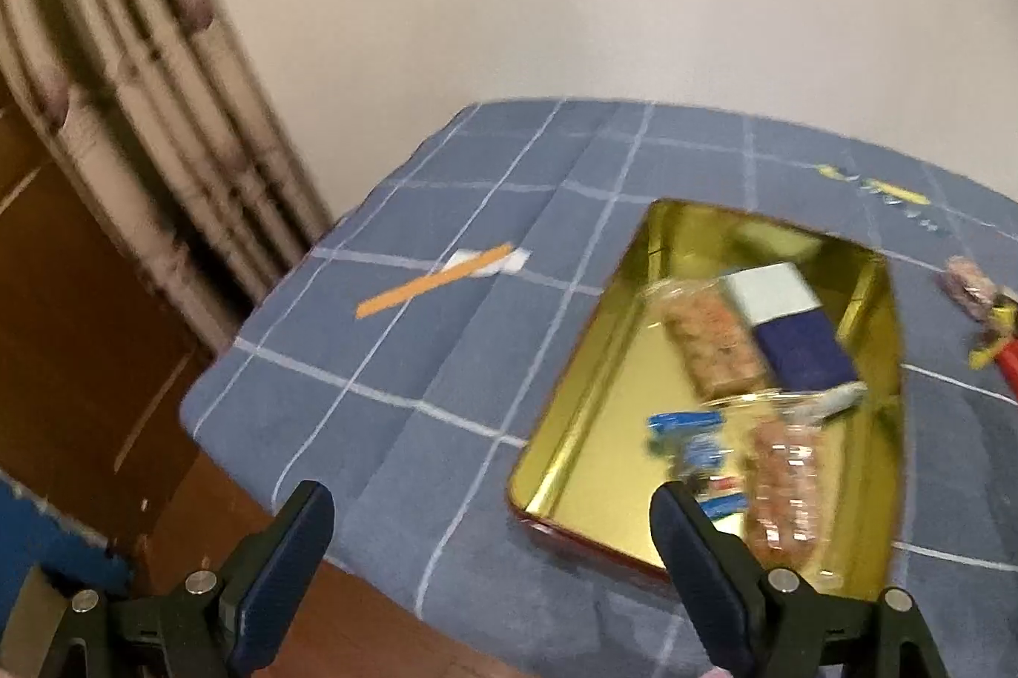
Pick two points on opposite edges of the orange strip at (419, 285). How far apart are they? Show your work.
True size ≈ 13.9 cm
Endpoints: (356, 312), (512, 248)
Apparent size = √((512 − 356)² + (312 − 248)²) = 169 px
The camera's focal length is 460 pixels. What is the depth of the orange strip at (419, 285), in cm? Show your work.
Distance = focal length × true size / apparent size = 460 × 13.9 / 169 = 37.8 cm
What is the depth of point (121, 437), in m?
0.810
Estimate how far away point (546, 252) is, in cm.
34.7
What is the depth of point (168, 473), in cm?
94.5
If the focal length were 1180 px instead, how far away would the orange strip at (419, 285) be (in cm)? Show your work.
Distance = focal length × true size / apparent size = 1180 × 13.9 / 169 = 97.1 cm
